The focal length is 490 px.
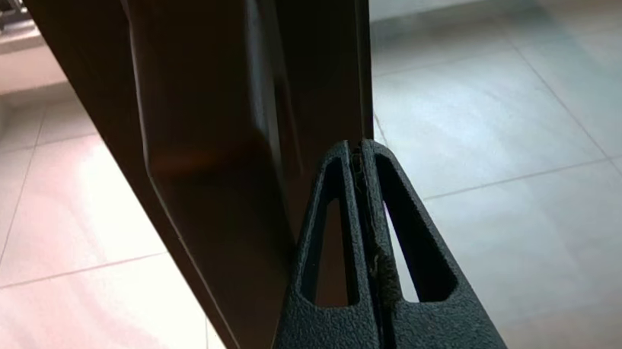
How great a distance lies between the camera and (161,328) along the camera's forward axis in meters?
1.20

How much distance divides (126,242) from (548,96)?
134.8cm

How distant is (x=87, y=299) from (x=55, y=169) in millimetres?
500

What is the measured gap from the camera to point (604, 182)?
134.4 cm

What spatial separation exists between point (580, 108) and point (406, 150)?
0.57m

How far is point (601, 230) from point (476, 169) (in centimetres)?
35.4

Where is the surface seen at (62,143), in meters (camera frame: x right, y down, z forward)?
(-0.818, -0.103, 1.616)

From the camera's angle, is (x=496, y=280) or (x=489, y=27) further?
(x=489, y=27)

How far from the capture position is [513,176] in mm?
1379

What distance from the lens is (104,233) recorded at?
4.572 ft

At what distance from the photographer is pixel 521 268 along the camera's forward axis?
1231 mm

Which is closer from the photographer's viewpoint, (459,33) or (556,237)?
(556,237)

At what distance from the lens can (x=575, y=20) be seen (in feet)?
5.65

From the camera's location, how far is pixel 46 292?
4.280 ft

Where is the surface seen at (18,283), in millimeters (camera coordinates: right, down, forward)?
(-796, 297, 1333)

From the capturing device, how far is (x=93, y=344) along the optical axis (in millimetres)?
1205

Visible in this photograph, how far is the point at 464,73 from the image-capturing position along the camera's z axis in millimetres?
1615

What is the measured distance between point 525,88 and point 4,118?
1786 mm

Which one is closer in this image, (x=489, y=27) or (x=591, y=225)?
(x=591, y=225)

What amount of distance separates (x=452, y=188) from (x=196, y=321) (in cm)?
76.5

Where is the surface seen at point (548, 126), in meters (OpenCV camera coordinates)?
(0.718, -0.145, 1.466)
